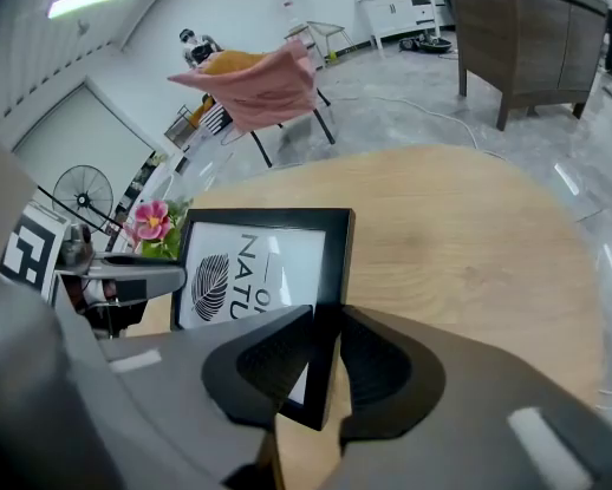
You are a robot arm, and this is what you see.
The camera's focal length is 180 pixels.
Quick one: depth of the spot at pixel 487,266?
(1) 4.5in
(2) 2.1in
1
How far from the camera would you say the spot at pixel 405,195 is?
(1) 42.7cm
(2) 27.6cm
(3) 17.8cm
3
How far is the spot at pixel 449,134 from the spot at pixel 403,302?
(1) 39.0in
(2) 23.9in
1
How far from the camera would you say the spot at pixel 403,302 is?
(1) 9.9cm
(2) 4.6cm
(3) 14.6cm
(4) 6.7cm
3
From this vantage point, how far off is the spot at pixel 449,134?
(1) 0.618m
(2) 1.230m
1
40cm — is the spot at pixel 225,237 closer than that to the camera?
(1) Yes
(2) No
1
